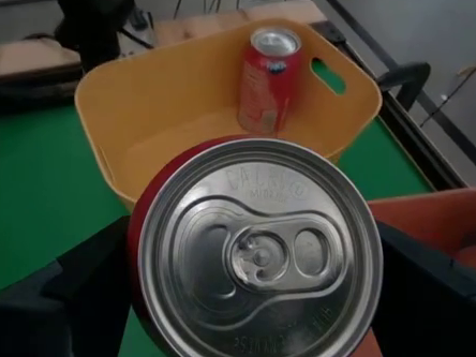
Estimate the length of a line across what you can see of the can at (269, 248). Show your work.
Real span ≈ 5.9 cm
Endpoints: (128, 248), (380, 248)
Span in pixels = 380 - 128 = 252 px
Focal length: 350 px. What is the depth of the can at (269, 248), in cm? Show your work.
Distance = focal length · real span / span in pixels = 350 · 5.9 / 252 = 8.2 cm
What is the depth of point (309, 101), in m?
0.435
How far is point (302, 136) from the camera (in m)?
0.454
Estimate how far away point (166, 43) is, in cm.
57.2
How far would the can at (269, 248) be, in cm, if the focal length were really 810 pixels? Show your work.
Distance = focal length · real span / span in pixels = 810 · 5.9 / 252 = 19.0 cm
